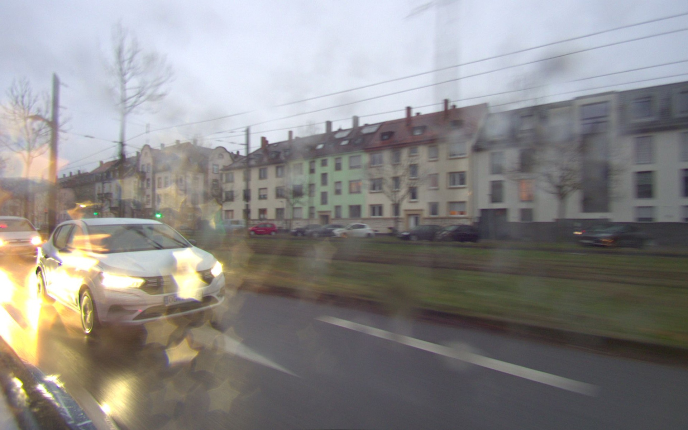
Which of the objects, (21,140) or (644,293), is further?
(21,140)

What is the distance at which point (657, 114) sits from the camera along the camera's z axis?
95.3 feet

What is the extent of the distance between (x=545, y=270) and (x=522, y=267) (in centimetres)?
63

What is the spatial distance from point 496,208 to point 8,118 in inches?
1534

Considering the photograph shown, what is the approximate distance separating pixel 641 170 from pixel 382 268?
31778mm

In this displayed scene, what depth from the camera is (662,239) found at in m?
28.5

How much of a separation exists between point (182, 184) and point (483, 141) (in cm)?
5818

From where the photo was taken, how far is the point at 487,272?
863 cm

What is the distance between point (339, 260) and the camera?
11.4m

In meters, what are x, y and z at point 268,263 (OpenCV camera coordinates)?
(-1.96, 1.36, 10.05)

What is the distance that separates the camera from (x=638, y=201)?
1154 inches

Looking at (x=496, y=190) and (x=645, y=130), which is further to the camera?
(x=496, y=190)

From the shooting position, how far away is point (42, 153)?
22.7 m

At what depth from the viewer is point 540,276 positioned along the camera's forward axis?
312 inches

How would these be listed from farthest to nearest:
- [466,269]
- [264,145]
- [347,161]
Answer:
[264,145]
[347,161]
[466,269]

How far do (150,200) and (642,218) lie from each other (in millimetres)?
80248

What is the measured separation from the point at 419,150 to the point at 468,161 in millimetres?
5696

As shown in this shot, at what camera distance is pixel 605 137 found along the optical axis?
101 feet

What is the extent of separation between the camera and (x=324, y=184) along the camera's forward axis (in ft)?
159

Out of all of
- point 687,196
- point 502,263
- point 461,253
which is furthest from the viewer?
point 687,196

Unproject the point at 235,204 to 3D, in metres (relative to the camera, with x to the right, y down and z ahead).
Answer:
(-17.30, -1.48, 59.88)

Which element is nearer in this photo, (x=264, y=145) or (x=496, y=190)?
(x=496, y=190)

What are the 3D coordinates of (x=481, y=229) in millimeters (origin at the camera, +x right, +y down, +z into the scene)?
(14600, 1551, 36671)
